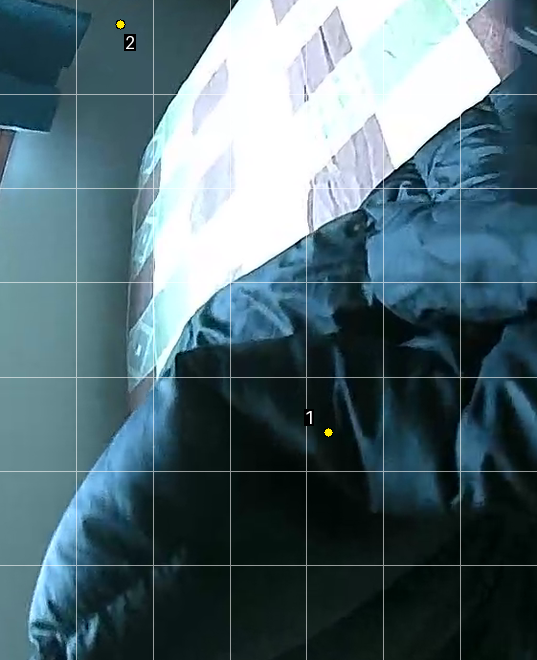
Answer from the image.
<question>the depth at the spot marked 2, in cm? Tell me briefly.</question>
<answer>Looks like 144.1 cm.</answer>
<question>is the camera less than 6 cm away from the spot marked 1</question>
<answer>no</answer>
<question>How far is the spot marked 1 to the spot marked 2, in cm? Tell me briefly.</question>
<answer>Just about 165.3 cm.</answer>
